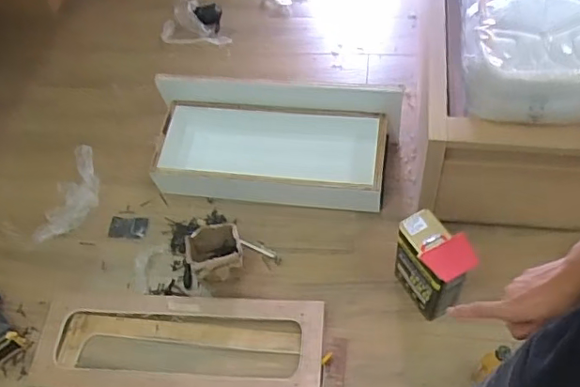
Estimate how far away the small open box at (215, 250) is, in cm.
146.6
